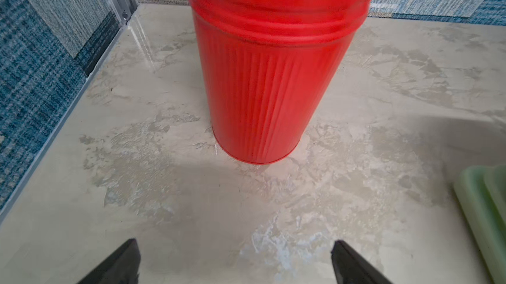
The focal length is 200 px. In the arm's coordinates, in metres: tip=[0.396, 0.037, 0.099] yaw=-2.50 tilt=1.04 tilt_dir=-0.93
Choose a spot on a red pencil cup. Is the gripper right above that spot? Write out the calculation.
Red pencil cup: pixel (270, 90)
Going straight down, the gripper lands at: (238, 260)
Gap right in the image ≈ 0.021 m
Gap up in the image ≈ 0.083 m
Image right, in the arm's axes = (cos(yaw), sin(yaw)) = (cos(-2.50), sin(-2.50)) = (-0.801, -0.598)
Image up, in the arm's axes = (-sin(yaw), cos(yaw)) = (0.598, -0.801)
Move = gap right × image right + gap up × image up = 0.021 × (-0.801, -0.598) + 0.083 × (0.598, -0.801) = (0.033, -0.079) m
New position = tip + move = (0.396, 0.037) + (0.033, -0.079) = (0.429, -0.042) m
Distance to move = √(0.033² + (-0.079)²) = 0.086 m
Lined up (within 0.02 m)? 0.086 ≥ 0.02, so no
